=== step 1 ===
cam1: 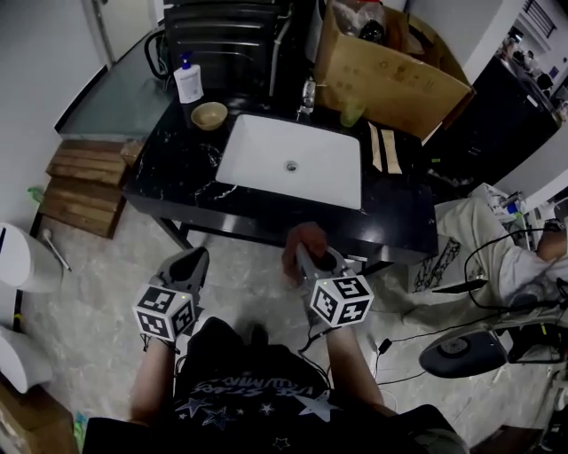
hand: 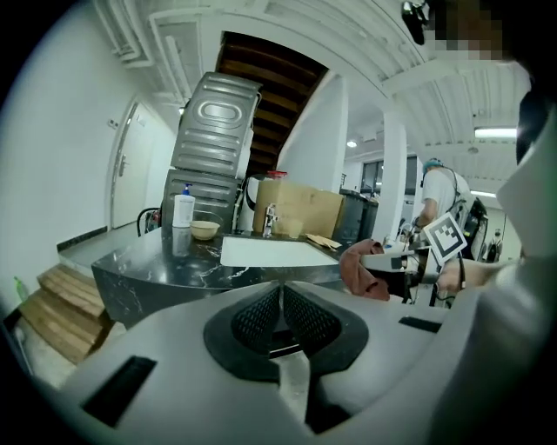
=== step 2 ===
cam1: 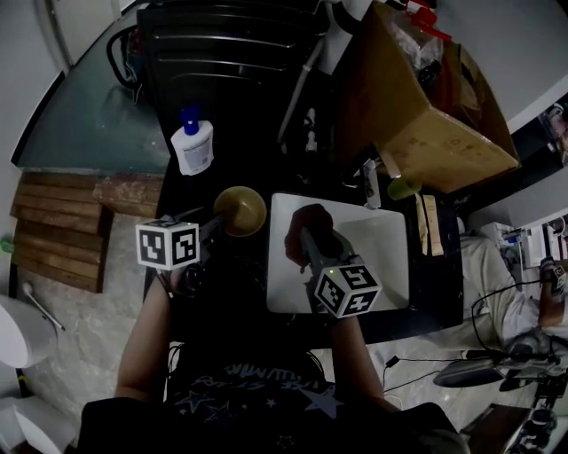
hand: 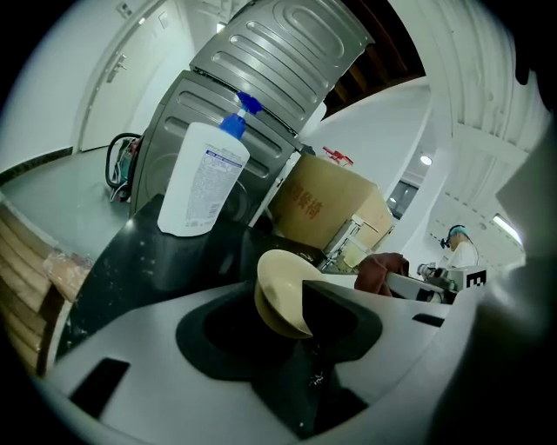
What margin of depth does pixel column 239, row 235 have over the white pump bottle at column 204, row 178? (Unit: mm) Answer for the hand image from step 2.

113 millimetres

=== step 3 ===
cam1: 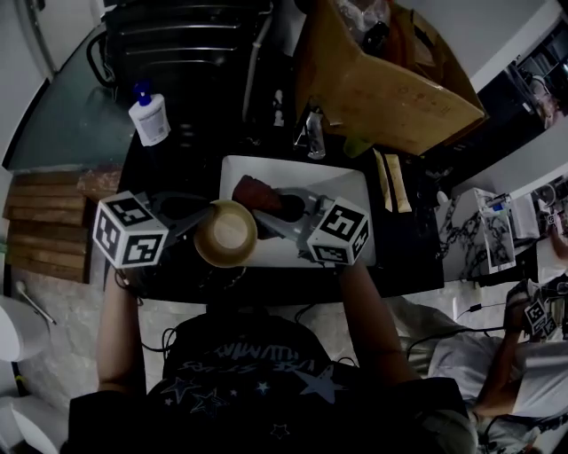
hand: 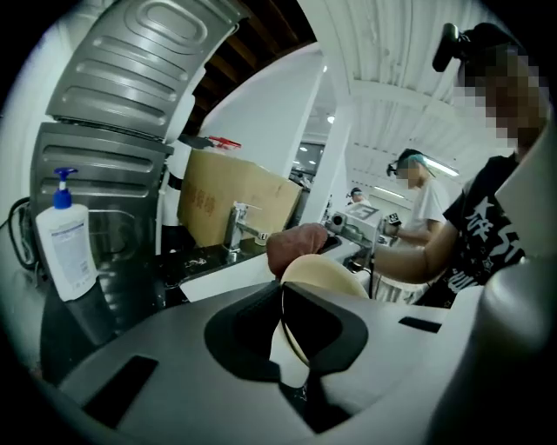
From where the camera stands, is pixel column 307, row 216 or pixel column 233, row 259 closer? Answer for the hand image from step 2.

pixel column 233, row 259

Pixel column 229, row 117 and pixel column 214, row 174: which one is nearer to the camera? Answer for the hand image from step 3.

pixel column 214, row 174

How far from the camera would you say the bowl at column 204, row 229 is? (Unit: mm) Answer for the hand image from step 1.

426 millimetres

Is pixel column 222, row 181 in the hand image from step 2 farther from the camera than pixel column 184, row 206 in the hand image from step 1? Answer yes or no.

no

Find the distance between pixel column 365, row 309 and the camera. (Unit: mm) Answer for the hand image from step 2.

48 millimetres

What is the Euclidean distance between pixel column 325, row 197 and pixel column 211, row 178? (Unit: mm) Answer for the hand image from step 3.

1489 millimetres

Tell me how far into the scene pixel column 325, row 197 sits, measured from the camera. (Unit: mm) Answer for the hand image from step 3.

1704 millimetres

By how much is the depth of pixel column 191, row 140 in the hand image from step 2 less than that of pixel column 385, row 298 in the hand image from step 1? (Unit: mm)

69 millimetres

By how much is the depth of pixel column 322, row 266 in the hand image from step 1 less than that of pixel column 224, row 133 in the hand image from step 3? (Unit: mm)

991 millimetres

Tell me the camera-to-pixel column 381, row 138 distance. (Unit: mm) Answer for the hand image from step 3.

2069 millimetres

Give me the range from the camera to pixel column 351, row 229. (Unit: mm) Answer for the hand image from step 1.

1475 millimetres

